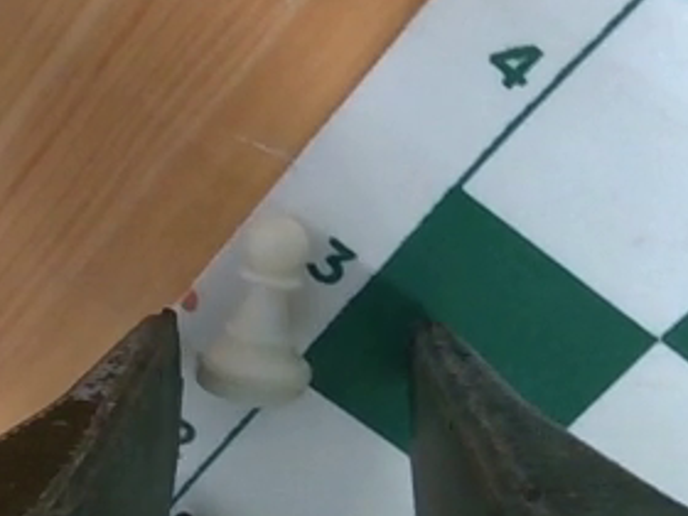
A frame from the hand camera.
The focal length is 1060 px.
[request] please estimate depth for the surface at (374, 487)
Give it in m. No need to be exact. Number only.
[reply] 0.16
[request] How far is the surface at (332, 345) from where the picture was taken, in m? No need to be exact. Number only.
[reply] 0.15
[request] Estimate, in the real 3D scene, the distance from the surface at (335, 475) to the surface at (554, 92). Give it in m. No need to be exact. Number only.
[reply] 0.07
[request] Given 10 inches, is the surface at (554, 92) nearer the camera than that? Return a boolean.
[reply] True
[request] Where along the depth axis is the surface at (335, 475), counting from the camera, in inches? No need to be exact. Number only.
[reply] 6
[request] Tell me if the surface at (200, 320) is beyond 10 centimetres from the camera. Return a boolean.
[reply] True
